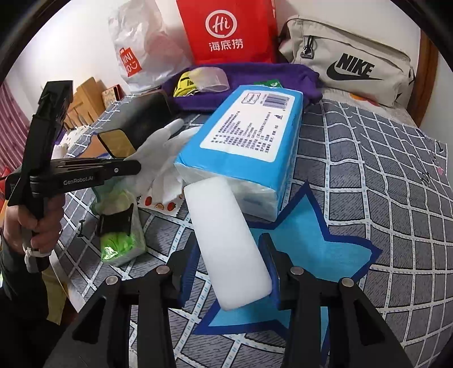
object width the white foam block: 2.9 cm
the blue tissue pack or the green packet seen at (274, 83) in front: the blue tissue pack
the white foam block distance to camera: 8.0 cm
